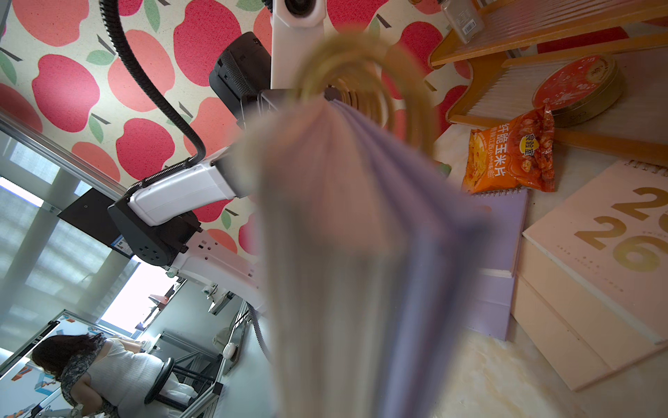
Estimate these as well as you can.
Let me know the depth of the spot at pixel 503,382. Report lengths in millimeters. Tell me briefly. Looking through the camera, the spot at pixel 503,382 is about 257 mm away.
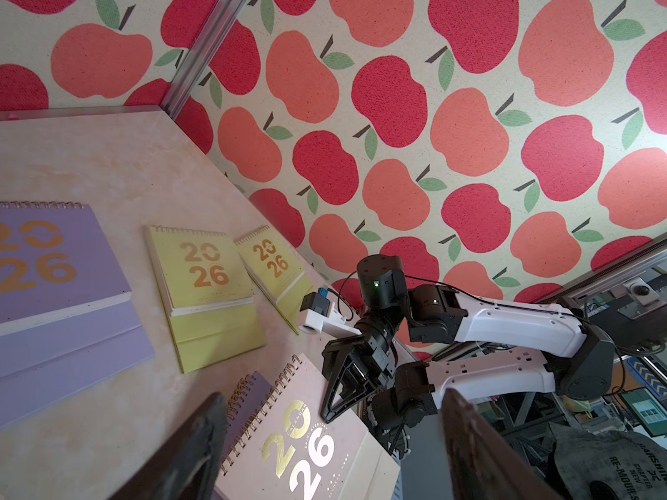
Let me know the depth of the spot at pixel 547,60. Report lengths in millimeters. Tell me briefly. Looking through the camera, the spot at pixel 547,60 is about 548 mm away.
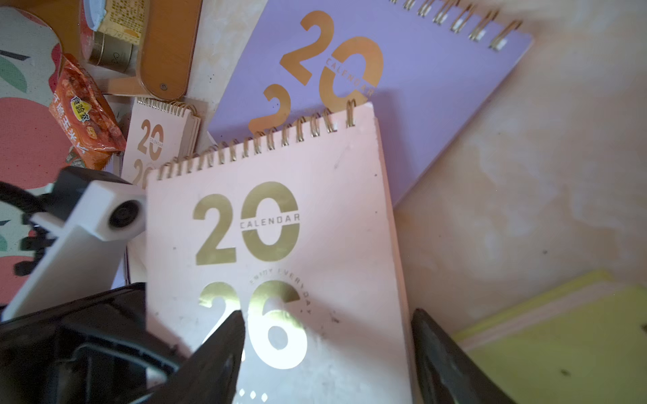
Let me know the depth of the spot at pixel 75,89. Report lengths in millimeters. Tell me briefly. Looking through the camera, the spot at pixel 75,89 is about 305 mm away.
